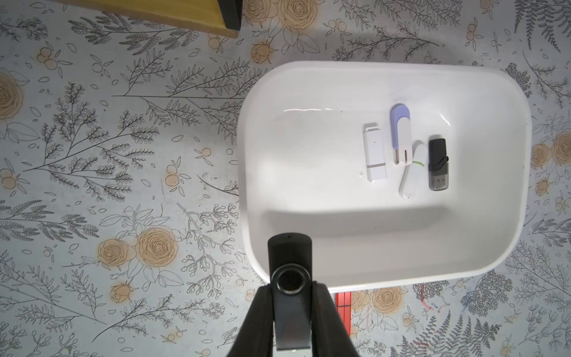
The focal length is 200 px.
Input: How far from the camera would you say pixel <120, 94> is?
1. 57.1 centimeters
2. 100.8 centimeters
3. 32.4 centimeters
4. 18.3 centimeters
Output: 4
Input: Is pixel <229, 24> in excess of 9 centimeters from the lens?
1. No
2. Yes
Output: 2
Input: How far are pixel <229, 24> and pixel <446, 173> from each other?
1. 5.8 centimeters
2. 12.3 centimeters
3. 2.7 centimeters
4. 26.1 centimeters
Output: 4
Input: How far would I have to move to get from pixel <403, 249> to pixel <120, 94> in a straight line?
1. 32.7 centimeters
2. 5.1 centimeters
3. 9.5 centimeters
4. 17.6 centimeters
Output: 1
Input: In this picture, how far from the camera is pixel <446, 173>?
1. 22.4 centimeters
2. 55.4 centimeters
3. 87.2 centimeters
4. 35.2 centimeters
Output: 1
